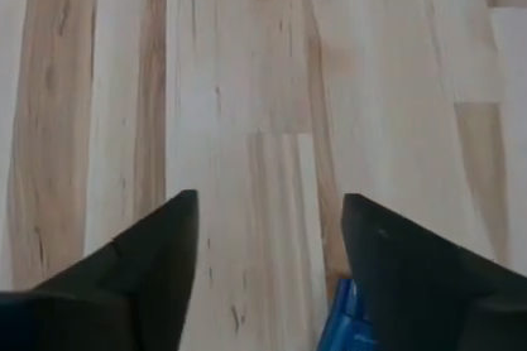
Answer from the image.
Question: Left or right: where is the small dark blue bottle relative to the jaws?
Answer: Right.

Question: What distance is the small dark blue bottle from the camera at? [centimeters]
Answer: 20.1 cm.

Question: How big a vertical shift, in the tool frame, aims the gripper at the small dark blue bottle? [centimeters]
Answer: 10.5 cm down.

